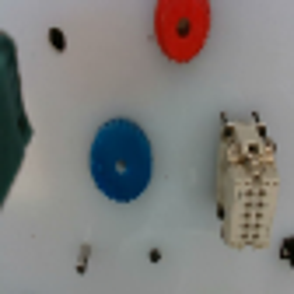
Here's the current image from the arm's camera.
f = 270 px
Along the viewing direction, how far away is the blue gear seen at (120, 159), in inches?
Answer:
11.8 in
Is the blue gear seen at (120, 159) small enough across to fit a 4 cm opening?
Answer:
no
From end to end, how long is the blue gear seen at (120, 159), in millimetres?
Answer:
92 mm
